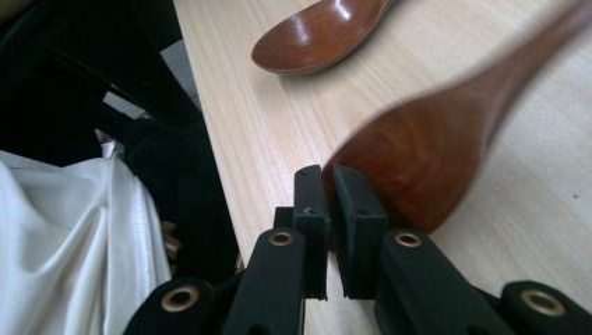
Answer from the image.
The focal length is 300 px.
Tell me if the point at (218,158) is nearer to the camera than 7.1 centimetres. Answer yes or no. no
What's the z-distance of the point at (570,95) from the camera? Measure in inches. 3.8 inches
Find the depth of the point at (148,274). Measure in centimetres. 16.3 centimetres
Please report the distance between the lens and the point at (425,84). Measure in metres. 0.122 metres
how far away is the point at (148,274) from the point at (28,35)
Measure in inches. 11.0 inches
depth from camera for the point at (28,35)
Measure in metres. 0.285 metres
